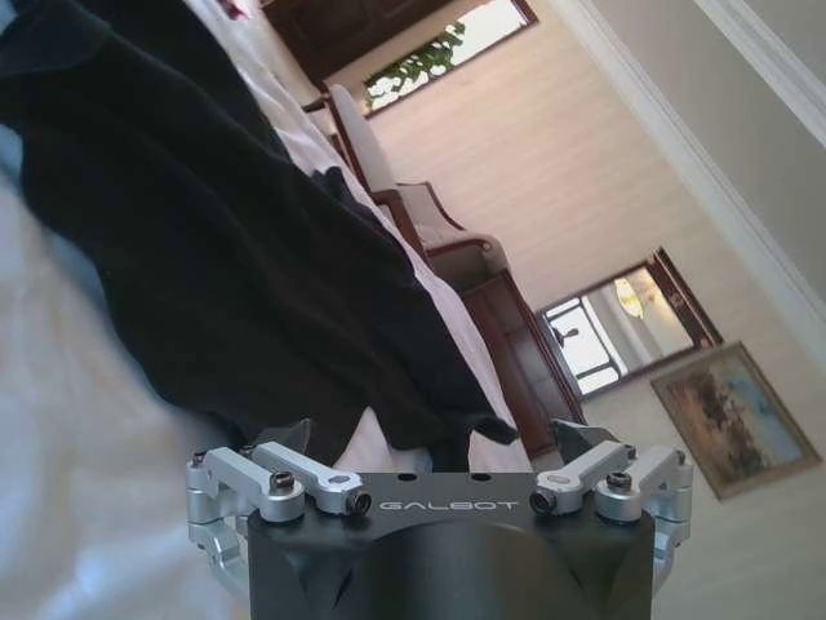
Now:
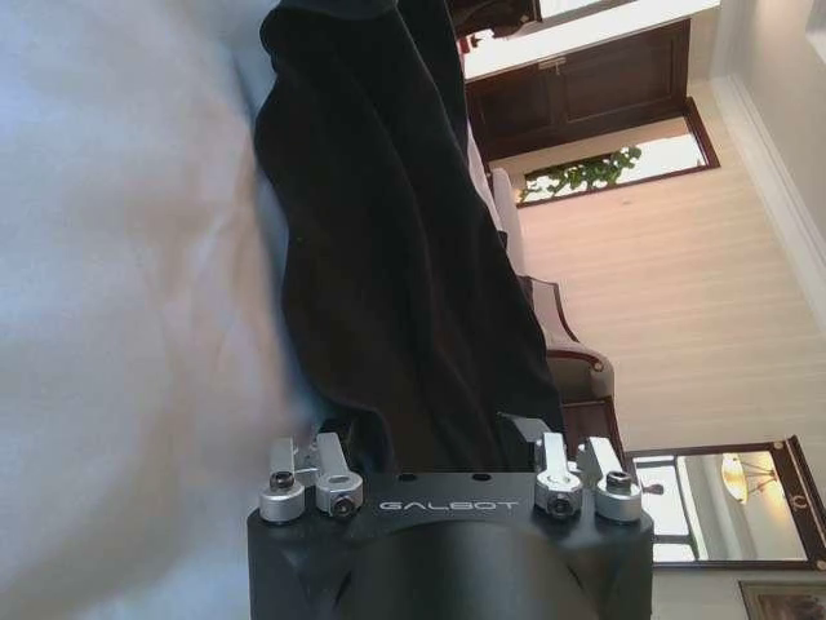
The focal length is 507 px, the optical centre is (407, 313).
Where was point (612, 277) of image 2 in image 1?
[475, 158]
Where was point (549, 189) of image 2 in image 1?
[392, 90]
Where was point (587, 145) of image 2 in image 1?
[413, 33]
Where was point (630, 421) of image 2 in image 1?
[530, 284]
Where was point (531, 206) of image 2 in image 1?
[380, 112]
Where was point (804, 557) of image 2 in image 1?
[691, 342]
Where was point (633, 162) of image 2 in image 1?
[460, 38]
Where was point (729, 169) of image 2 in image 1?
[547, 22]
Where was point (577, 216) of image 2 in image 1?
[426, 109]
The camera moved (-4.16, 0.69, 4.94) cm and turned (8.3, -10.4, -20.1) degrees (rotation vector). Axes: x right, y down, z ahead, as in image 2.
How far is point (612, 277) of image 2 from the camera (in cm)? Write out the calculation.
Match in image 1: (475, 158)
Lens distortion: small
Without the rotation = (475, 158) rotated by (-8.3, 10.4, 20.1) degrees = (605, 278)
Disparity in x = 605 - 612 = -7 px, too small to triangulate
Depth ≈ 399.0 cm
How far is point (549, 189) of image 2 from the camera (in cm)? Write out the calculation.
Match in image 1: (392, 90)
Lens distortion: small
Without the rotation = (392, 90) rotated by (-8.3, 10.4, 20.1) degrees = (545, 191)
Disparity in x = 545 - 549 = -4 px, too small to triangulate
Depth ≈ 499.3 cm
